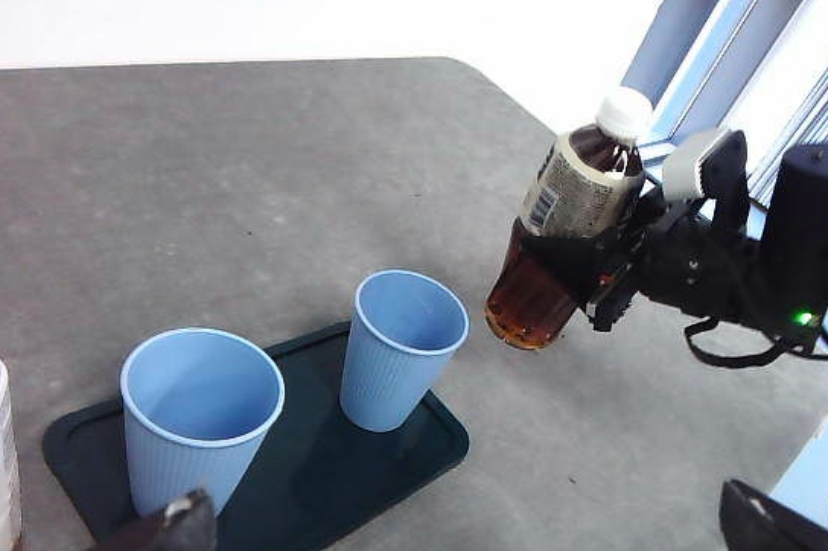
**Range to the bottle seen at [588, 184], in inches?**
Approximately 19.0 inches

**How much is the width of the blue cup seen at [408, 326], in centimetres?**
Approximately 7.2 centimetres

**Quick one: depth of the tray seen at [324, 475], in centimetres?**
Approximately 49.4 centimetres

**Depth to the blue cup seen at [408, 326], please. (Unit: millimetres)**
Approximately 534 millimetres

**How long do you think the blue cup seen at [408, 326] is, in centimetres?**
Approximately 12.3 centimetres

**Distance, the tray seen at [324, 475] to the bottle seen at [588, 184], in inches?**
Approximately 10.9 inches

